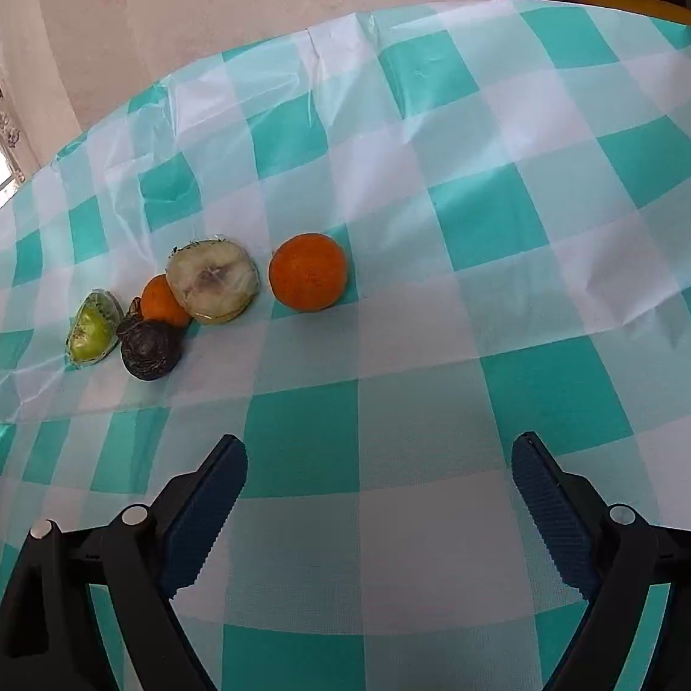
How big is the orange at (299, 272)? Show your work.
Physical size ≈ 4.4 cm
Edges: (268, 272), (346, 272)
Size in the image = 346 − 268 = 78 px
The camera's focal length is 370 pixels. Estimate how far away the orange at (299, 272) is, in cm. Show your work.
Depth = focal length × physical size ÷ size in the image = 370 × 4.4 ÷ 78 = 20.9 cm
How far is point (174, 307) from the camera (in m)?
0.22
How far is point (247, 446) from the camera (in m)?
0.16
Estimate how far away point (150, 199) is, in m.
0.25
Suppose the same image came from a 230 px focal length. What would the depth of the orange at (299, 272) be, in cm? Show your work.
Depth = focal length × physical size ÷ size in the image = 230 × 4.4 ÷ 78 = 13.0 cm
